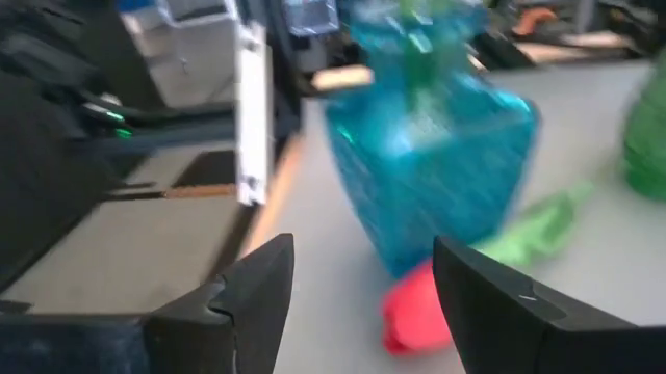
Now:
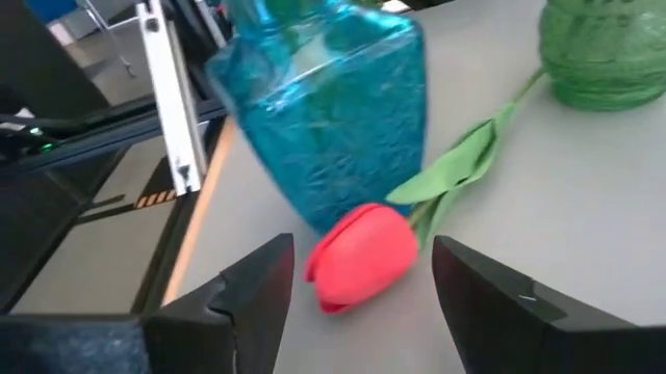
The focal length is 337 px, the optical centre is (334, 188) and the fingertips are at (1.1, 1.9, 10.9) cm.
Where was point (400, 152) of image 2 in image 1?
[483, 214]
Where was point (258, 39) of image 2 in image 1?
[378, 95]
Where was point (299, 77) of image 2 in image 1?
[414, 138]
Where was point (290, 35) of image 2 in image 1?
[410, 97]
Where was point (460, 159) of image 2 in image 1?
[535, 230]
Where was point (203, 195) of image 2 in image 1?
[269, 210]
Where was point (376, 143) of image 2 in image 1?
[466, 204]
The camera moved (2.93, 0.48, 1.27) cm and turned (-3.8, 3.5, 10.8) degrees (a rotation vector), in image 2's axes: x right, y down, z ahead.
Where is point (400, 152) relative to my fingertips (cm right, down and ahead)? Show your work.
Same point in image 1: (483, 214)
Lens distortion: small
Without the rotation = (483, 214) rotated by (3.8, -3.5, -10.8) degrees = (459, 166)
Shift in x = 459 - 400 = 59 px
Pixels from centre = 459 - 334 = 125 px
Depth = (focal length × move right - pixels from centre × move ahead) / shift = (337 × 2.93 - 125 × 1.27) / 59 = (987.41 - 158.75) / 59 = 828.66 / 59 = 14.0 cm
Right of the camera = (x - centre x) × depth / focal length = (400 - 334) × 14.0 / 337 = 2.7 cm
Down from the camera = (y - centre y) × depth / focal length = (152 - 188) × 14.0 / 337 = -1.5 cm
Offset = (right, down, depth) - fingertips = (2.7, -1.5, 14.0) - (1.1, 1.9, 10.9) = (1.6, -3.4, 3.1) cm
Would closing now pinch that exact spot? no
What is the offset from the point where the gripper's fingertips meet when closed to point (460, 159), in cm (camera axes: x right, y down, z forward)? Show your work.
Same point in image 1: (535, 230)
Lens distortion: small
Without the rotation = (535, 230) rotated by (3.8, -3.5, -10.8) degrees = (510, 172)
Shift in x = 510 - 460 = 50 px
Pixels from centre = 510 - 334 = 176 px
Depth = (focal length × move right - pixels from centre × move ahead) / shift = (337 × 2.93 - 176 × 1.27) / 50 = (987.41 - 223.52) / 50 = 763.89 / 50 = 15.3 cm
Right of the camera = (x - centre x) × depth / focal length = (460 - 334) × 15.3 / 337 = 5.7 cm
Down from the camera = (y - centre y) × depth / focal length = (159 - 188) × 15.3 / 337 = -1.3 cm
Offset = (right, down, depth) - fingertips = (5.7, -1.3, 15.3) - (1.1, 1.9, 10.9) = (4.6, -3.2, 4.4) cm
Would closing now pinch that exact spot? no
